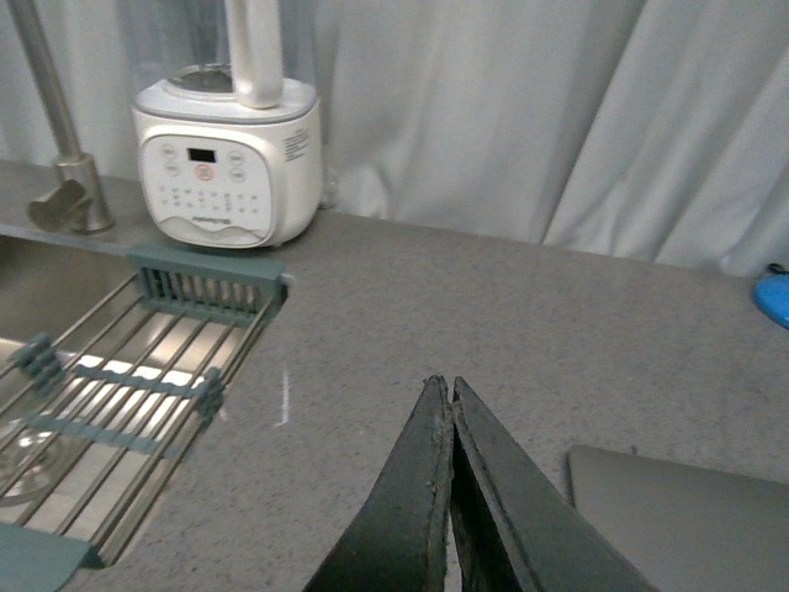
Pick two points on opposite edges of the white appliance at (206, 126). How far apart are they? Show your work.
Actual size ~ 20.1 cm
Opposite edges: (139, 133), (319, 115)
Size in pixels = sqrt((319 - 139)**2 + (133 - 115)**2) = 181 px
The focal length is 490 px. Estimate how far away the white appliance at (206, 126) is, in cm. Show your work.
Depth = focal length * actual size / size in pixels = 490 * 20.1 / 181 = 54.4 cm
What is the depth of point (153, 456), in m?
0.38
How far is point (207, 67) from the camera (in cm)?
60.4
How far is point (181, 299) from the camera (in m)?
0.64
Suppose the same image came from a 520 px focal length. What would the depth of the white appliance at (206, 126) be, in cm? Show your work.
Depth = focal length * actual size / size in pixels = 520 * 20.1 / 181 = 57.7 cm
